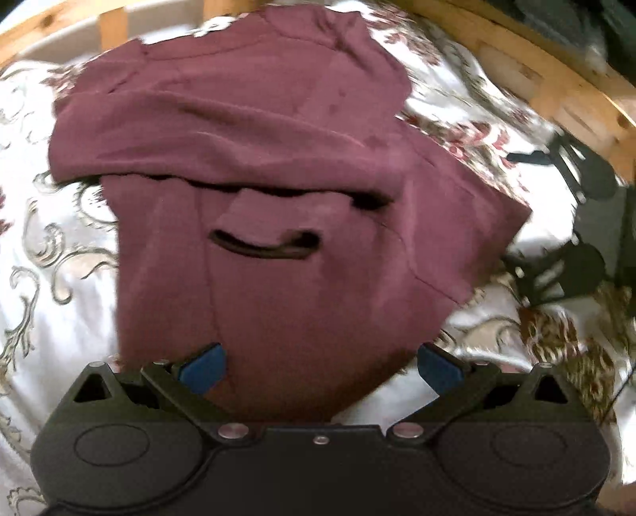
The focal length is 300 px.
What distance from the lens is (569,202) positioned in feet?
0.962

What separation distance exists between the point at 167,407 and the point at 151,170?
0.209 m

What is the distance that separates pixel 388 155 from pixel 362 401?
23.2cm

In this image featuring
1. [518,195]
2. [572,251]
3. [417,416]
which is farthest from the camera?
[518,195]

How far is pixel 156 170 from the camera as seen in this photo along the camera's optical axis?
0.684 feet

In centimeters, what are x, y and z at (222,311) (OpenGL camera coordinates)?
(-5.9, -2.3, -16.8)

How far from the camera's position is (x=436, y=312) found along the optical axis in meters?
0.191

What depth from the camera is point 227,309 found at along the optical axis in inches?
6.66

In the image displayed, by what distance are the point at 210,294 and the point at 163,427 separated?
125mm

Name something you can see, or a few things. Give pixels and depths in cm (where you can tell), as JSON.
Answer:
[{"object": "floral bedspread", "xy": [59, 246]}, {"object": "maroon sweater", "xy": [270, 166], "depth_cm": 22.0}]

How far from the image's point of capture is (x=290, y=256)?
0.646 ft

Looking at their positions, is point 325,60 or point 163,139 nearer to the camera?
point 163,139

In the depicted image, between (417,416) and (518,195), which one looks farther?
(518,195)

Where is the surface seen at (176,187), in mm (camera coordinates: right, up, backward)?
(-115, 68, -209)

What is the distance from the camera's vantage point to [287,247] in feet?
0.658

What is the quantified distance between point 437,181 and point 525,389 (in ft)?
0.841

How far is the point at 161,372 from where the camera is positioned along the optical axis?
0.085 m

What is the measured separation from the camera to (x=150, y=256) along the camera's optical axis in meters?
0.176
